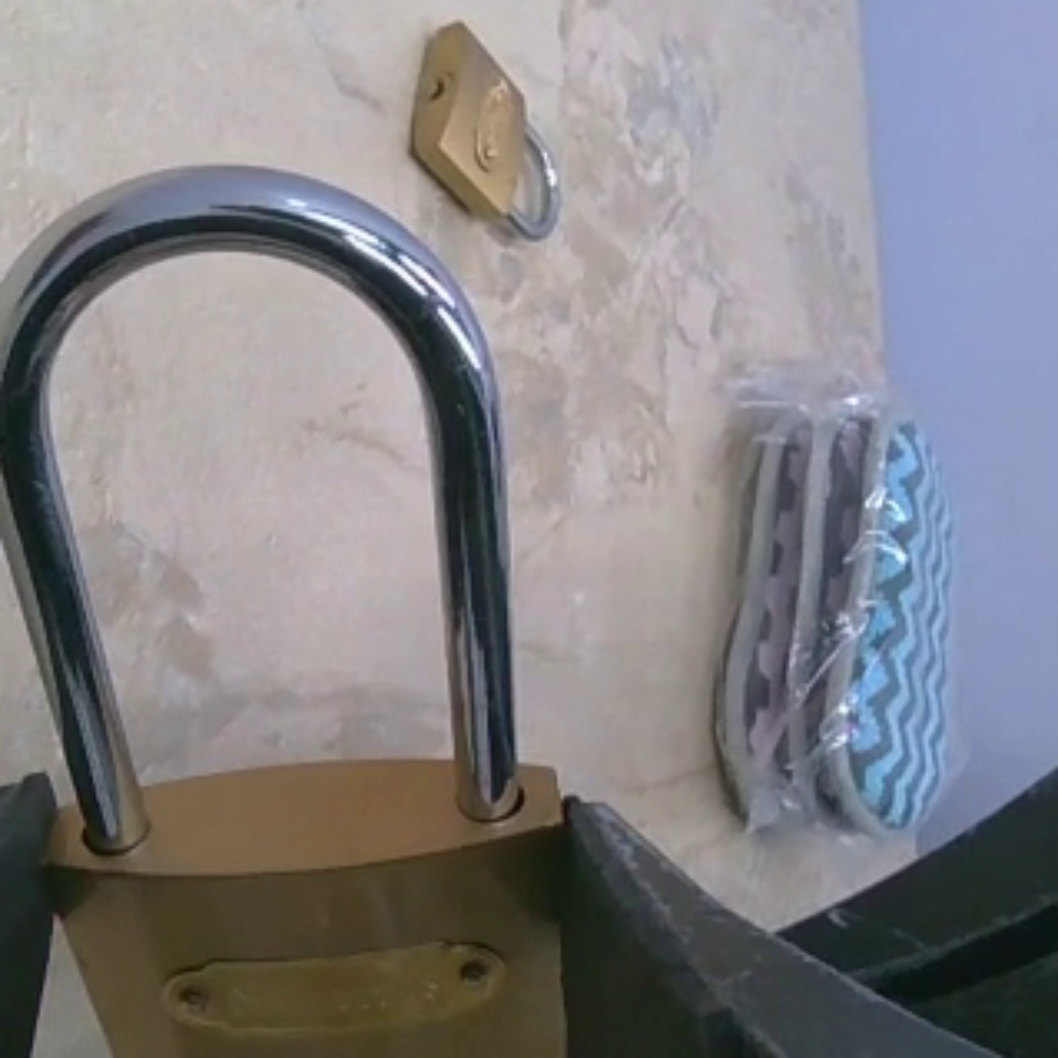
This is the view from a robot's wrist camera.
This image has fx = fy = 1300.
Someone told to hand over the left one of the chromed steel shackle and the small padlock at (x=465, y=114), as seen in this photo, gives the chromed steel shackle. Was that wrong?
No.
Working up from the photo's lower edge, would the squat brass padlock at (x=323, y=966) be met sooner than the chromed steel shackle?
Yes.
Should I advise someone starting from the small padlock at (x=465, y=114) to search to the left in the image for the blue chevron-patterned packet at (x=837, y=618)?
No.
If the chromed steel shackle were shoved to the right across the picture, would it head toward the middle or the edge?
The middle.
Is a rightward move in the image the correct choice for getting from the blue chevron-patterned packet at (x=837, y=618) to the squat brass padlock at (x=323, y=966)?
No.
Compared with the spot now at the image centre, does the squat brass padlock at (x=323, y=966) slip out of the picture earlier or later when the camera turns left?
Later.
